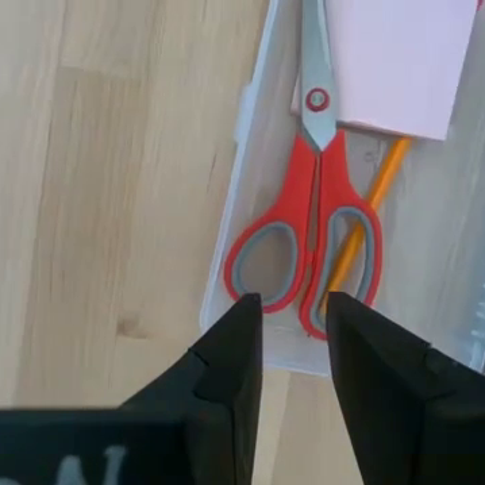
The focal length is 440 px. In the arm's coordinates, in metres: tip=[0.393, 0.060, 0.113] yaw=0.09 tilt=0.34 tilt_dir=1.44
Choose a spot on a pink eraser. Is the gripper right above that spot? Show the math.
Pink eraser: at (393, 54)
Spot straight below the gripper: (253, 270)
Offset right in the picture ≈ 0.067 m
Offset up in the picture ≈ 0.107 m
Picture right, in the arm's axes = (cos(yaw), sin(yaw)) = (cos(0.09), sin(0.09)) = (0.996, 0.090)
Picture up, in the arm's axes = (-sin(yaw), cos(yaw)) = (-0.090, 0.996)
Move = offset right × picture right + offset up × picture up = 0.067 × (0.996, 0.090) + 0.107 × (-0.090, 0.996) = (0.057, 0.113) m
Target = tip + move = (0.393, 0.060) + (0.057, 0.113) = (0.450, 0.173) m
Length of the move = √(0.057² + 0.113²) = 0.127 m
Lined up (within 0.02 m)? 0.127 ≥ 0.02, so no
